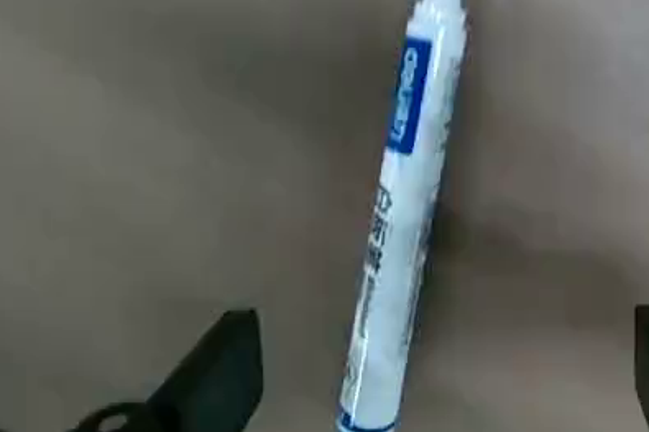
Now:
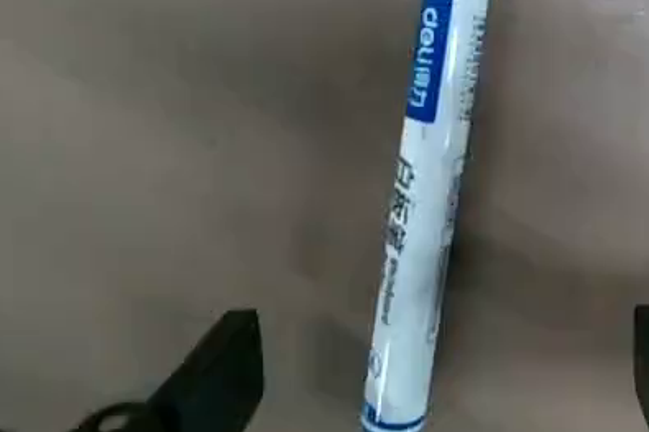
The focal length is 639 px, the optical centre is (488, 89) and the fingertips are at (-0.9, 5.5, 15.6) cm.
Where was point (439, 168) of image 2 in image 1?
[415, 197]
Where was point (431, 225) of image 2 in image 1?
[406, 248]
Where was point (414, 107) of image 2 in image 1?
[394, 139]
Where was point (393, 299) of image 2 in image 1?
[369, 315]
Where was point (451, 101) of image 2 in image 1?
[427, 135]
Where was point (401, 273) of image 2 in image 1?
[377, 291]
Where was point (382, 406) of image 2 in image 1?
[356, 412]
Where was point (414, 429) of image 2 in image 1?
out of view
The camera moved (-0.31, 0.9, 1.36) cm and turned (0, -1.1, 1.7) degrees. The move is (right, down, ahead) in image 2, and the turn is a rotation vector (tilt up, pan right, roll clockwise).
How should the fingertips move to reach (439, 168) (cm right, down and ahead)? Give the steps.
In image 1: (415, 197)
Lens distortion: small
Without the rotation = (415, 197) rotated by (0, 1.1, -1.7) degrees = (431, 199)
Disparity in y = 199 - 168 = 31 px
Pixels from centre = 199 - 89 = 110 px
Depth = (focal length · move down - pixels from centre · move ahead) / disparity = (639 · 0.9 - 110 · 1.36) / 31 = (575.1 - 149.6) / 31 = 425.5 / 31 = 13.7 cm
Right of the camera = (x - centre x) · depth / focal length = (439 - 488) · 13.7 / 639 = -1.1 cm
Down from the camera = (y - centre y) · depth / focal length = (168 - 89) · 13.7 / 639 = 1.7 cm
From the fingertips = (right, down, depth) - fingertips = (-1.1, 1.7, 13.7) - (-0.9, 5.5, 15.6) = (-0.2, -3.8, -1.9) cm
Between the fingers? no
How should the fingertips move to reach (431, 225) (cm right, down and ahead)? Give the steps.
In image 1: (406, 248)
Lens distortion: small
Without the rotation = (406, 248) rotated by (0, 1.1, -1.7) degrees = (423, 250)
Disparity in y = 250 - 225 = 25 px
Pixels from centre = 250 - 89 = 161 px
Depth = (focal length · move down - pixels from centre · move ahead) / disparity = (639 · 0.9 - 161 · 1.36) / 25 = (575.1 - 218.96) / 25 = 356.14 / 25 = 14.2 cm
Right of the camera = (x - centre x) · depth / focal length = (431 - 488) · 14.2 / 639 = -1.3 cm
Down from the camera = (y - centre y) · depth / focal length = (225 - 89) · 14.2 / 639 = 3.0 cm
From the fingertips = (right, down, depth) - fingertips = (-1.3, 3.0, 14.2) - (-0.9, 5.5, 15.6) = (-0.4, -2.5, -1.4) cm
Between the fingers? no
